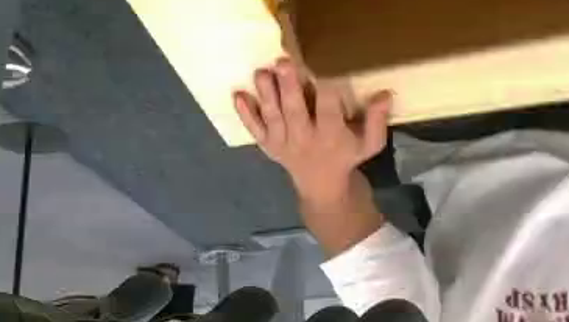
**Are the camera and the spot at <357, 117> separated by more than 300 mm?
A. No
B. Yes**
B

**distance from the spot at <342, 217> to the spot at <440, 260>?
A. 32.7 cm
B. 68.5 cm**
A

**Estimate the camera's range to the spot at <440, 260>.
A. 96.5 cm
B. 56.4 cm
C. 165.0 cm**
A

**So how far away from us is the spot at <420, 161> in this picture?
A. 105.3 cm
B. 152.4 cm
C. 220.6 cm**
A

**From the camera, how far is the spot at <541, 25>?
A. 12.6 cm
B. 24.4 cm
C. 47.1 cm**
B

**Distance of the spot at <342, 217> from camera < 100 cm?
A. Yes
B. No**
A

